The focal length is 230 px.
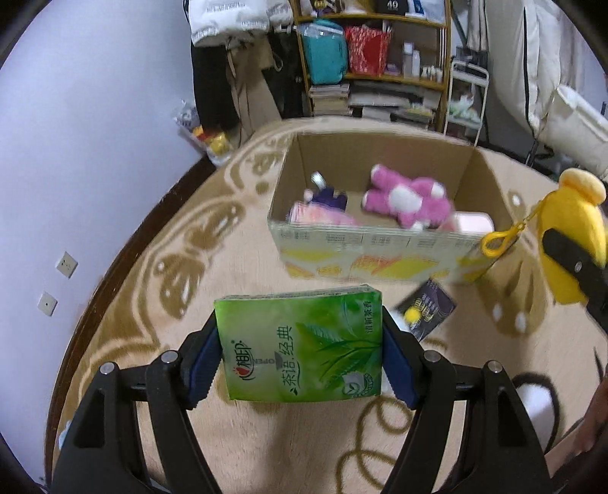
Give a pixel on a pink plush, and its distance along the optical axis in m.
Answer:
(407, 200), 0.268 m

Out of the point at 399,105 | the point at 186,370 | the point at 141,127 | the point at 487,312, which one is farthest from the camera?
the point at 399,105

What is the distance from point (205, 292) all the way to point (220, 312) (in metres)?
0.213

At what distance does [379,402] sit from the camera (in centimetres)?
18.7

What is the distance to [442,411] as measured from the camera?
0.045 m

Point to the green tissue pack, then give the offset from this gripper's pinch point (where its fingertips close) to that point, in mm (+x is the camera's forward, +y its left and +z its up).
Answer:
(300, 346), offset (-40, 0, -6)

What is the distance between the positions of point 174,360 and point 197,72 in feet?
3.776

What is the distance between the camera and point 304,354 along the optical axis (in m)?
0.090

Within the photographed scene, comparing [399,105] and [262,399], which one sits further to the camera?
[399,105]

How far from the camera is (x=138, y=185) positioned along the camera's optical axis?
0.894 meters

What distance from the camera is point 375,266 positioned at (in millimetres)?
231

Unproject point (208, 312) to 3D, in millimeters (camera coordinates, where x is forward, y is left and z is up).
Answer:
(267, 114, -80)

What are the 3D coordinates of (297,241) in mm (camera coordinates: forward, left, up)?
(209, 3, 6)

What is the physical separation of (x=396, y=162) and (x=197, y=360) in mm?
298

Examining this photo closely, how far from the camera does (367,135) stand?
0.818ft

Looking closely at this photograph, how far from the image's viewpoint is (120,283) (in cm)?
87.9

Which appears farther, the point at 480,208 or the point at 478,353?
the point at 480,208

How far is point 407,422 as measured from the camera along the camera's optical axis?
16.8cm

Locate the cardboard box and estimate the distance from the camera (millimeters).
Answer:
(380, 247), 199 millimeters

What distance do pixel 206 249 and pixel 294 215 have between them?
17.2 centimetres
